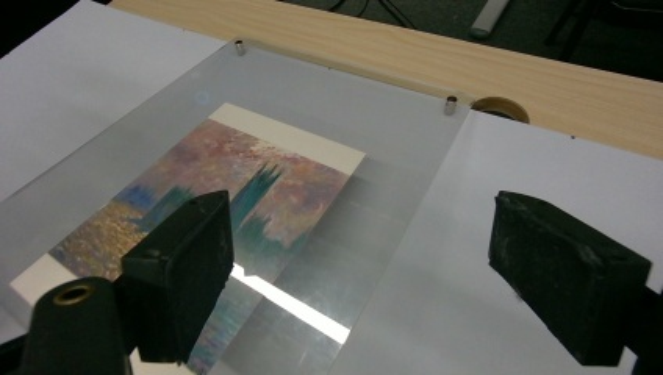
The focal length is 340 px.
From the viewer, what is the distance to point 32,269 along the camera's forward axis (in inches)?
7.61

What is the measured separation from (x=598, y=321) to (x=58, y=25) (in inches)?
23.30

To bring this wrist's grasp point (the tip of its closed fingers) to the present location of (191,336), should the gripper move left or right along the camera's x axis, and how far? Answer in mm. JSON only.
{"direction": "left", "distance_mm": 38}

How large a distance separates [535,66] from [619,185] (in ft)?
0.460

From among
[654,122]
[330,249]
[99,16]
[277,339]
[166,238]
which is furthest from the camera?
[99,16]

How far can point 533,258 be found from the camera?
0.249ft

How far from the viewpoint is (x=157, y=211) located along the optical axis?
8.36 inches

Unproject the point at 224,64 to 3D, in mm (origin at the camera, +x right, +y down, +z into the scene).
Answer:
(-108, -124, 344)

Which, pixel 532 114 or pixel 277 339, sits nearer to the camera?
pixel 277 339

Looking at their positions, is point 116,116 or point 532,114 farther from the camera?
point 116,116

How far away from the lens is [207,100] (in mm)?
319

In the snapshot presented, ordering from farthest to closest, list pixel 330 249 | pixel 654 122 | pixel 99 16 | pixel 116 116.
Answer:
pixel 99 16 > pixel 116 116 > pixel 654 122 > pixel 330 249

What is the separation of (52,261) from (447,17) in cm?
142.2

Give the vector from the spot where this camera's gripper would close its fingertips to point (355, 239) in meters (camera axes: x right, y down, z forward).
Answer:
(0.005, 0.024, 0.081)

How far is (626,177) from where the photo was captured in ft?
0.710

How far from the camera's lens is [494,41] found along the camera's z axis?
117.2 centimetres

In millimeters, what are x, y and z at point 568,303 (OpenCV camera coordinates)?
(47, 23, 67)

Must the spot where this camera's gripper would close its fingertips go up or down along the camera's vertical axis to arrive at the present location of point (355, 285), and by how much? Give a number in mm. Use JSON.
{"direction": "down", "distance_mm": 44}

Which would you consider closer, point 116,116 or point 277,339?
point 277,339

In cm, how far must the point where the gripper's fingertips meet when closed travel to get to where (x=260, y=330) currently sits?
9.1

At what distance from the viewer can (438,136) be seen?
0.845 ft

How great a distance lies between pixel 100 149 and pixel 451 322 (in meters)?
0.275

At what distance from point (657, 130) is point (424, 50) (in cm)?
19.7

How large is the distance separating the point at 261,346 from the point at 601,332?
0.136 meters

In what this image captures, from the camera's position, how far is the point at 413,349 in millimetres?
192

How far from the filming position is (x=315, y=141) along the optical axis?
24.2cm

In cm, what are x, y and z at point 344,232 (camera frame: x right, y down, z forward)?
(0.8, 2.6, 19.6)
